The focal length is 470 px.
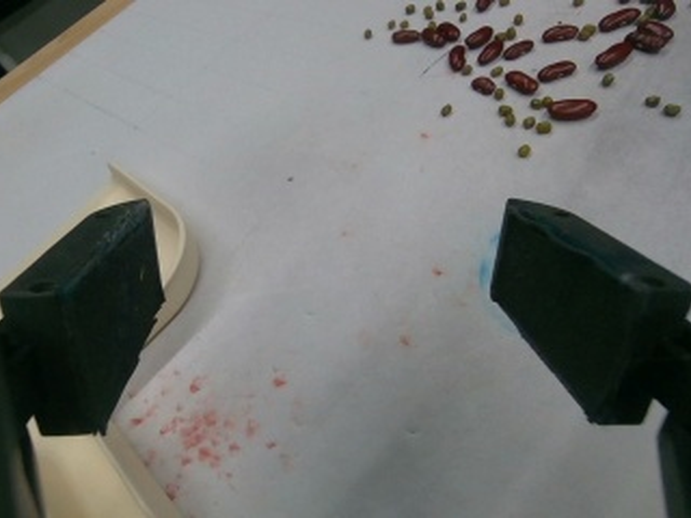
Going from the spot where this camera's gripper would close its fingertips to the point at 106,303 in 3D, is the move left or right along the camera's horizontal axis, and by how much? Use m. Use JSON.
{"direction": "left", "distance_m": 0.037}

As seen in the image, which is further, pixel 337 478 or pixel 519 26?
pixel 519 26

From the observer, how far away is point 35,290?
69 mm

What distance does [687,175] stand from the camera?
0.175 m

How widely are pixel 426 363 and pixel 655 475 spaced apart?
0.211 ft

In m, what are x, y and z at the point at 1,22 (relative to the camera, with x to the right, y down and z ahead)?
(-1.033, -0.711, 1.308)

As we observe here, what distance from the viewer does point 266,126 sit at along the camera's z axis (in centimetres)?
24.5

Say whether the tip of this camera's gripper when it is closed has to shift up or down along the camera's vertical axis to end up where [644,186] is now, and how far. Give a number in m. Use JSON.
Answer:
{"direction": "up", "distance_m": 0.021}

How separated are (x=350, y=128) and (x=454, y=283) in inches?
3.90

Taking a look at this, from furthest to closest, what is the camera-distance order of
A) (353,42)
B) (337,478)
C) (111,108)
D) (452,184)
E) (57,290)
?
1. (111,108)
2. (353,42)
3. (452,184)
4. (337,478)
5. (57,290)

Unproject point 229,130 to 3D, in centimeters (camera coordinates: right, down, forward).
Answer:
(-6.3, -7.0, 25.0)

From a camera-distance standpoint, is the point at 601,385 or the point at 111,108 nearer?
the point at 601,385

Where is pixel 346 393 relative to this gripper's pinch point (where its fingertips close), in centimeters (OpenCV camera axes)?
(0.5, 4.9, 4.9)

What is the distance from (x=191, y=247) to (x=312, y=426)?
0.089m

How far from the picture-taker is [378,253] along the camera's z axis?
0.184m

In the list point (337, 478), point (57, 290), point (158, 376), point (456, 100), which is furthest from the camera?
point (456, 100)

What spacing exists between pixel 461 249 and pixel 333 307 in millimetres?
52

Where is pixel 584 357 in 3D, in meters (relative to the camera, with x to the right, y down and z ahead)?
(0.042, 0.018, 0.087)

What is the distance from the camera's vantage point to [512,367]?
0.493ft

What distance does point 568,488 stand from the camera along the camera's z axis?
13.0 cm

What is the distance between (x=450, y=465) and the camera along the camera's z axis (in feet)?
0.454

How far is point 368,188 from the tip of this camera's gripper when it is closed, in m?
0.102

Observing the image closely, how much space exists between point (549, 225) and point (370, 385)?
83mm

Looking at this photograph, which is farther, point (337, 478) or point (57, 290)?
point (337, 478)

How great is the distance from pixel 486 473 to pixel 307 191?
132 mm

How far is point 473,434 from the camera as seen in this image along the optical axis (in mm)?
142

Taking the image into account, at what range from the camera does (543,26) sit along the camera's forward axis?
0.237 m
